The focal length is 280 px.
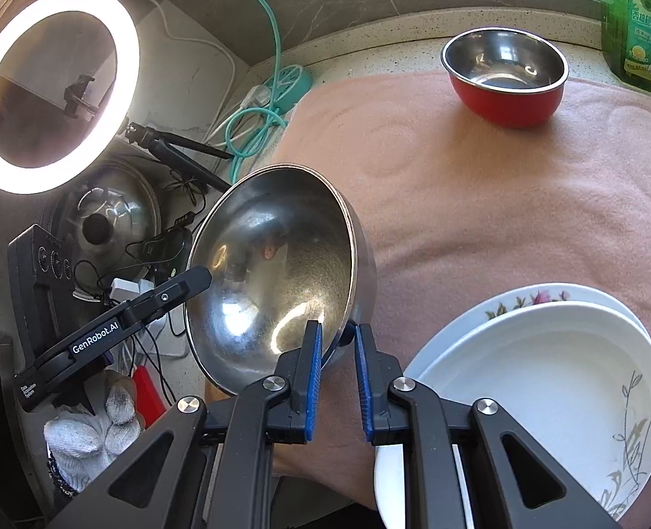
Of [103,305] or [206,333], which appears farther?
[103,305]

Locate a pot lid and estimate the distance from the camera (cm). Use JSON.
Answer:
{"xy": [105, 219], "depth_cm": 42.1}

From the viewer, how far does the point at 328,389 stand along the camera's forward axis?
21.3 centimetres

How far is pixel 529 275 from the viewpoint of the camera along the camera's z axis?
0.150 m

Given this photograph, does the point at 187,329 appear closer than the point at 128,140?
Yes

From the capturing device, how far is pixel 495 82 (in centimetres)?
17.4

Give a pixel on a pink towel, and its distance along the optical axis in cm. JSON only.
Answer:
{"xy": [490, 192], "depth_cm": 17.5}

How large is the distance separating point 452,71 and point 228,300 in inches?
9.71

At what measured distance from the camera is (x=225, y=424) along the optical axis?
0.220ft

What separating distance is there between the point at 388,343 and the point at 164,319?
428 millimetres

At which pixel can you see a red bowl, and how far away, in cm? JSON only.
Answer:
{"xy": [506, 83], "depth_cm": 17.0}

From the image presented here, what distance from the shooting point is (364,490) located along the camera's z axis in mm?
168

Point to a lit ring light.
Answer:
[56, 85]

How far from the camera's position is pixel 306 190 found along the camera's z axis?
17.0 centimetres

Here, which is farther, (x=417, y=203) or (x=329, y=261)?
(x=417, y=203)

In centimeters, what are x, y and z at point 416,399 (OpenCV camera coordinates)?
(2.6, 3.9, 7.0)

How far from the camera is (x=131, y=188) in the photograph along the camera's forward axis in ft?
1.601

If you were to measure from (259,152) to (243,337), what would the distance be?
13.06 inches

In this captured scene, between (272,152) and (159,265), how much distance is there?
313mm

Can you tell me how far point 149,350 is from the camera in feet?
1.413

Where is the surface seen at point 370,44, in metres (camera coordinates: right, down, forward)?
(0.071, -0.366, 0.349)
